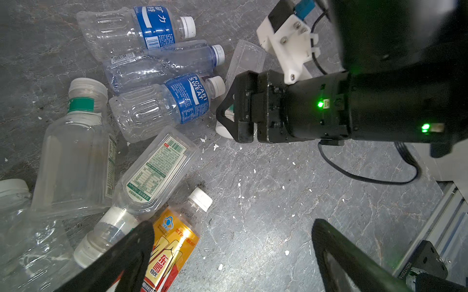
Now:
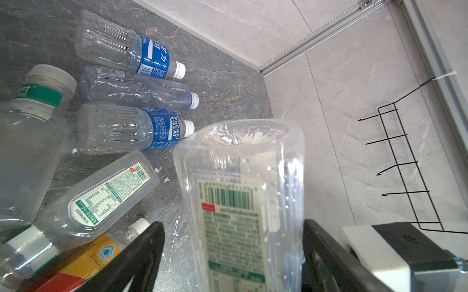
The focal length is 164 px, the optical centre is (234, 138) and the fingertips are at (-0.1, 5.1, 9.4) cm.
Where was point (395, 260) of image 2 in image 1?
out of view
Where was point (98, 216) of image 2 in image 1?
[149, 193]
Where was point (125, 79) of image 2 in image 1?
[136, 58]
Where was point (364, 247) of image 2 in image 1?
out of view
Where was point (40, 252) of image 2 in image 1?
[121, 227]
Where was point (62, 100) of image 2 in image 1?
[95, 104]
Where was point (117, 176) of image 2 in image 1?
[154, 154]
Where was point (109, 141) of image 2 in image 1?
[137, 125]
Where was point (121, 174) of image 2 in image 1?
[157, 151]
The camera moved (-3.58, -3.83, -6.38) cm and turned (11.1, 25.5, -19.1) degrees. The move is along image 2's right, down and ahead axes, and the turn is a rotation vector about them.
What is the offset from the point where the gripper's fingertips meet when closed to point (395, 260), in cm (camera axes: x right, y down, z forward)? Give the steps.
In image 1: out of view, so can't triangulate
Depth ≈ 8.9 cm
Right of the camera ≈ 8.7 cm
Down from the camera ≈ 6.2 cm
From the fingertips = (right, down, depth) - fingertips = (8.7, 6.2, 8.9) - (-0.1, 5.1, 9.4) = (8.8, 1.1, -0.5) cm
If I closed now, would that point be between the fingertips? no
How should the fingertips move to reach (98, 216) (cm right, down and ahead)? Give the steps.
In image 1: (149, 193)
Lens distortion: small
Without the rotation = (149, 193) rotated by (-11.1, -25.5, 19.1) degrees = (-35, 203)
Disparity in x = -35 - 98 = -133 px
Pixels from centre = -35 - 234 = -269 px
Depth = (focal length · move right - pixels from centre · move ahead) / disparity = (164 · (-3.58) - (-269) · (-6.38)) / (-133) = (-587.12 - 1716.22) / (-133) = -2303.34 / (-133) = 17.3 cm
Right of the camera ≈ -14.3 cm
Down from the camera ≈ 7.8 cm
From the fingertips = (right, down, depth) - fingertips = (-14.3, 7.8, 17.3) - (-0.1, 5.1, 9.4) = (-14.2, 2.7, 7.9) cm
If I closed now, would that point be between the fingertips? no
